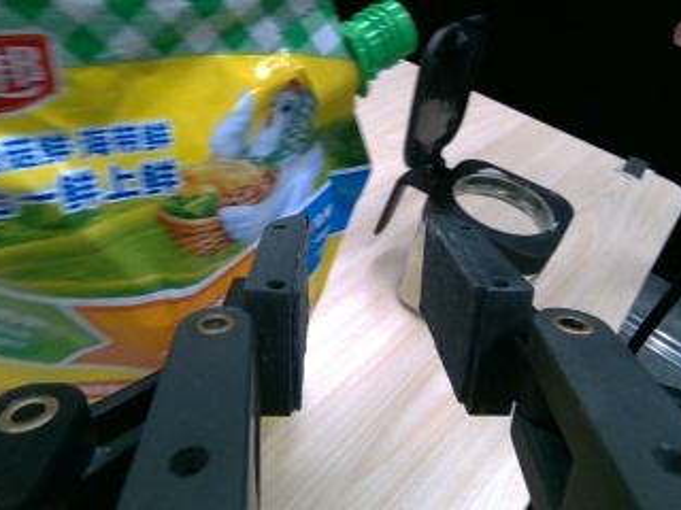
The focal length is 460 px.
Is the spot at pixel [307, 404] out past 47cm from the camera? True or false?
False

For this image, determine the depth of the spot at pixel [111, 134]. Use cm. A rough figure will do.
About 10cm

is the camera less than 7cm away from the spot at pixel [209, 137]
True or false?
False

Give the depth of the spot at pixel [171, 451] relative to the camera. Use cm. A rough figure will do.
About 5cm

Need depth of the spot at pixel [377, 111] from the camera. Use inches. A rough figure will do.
About 20in

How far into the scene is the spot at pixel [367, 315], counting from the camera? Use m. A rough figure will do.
About 0.29m

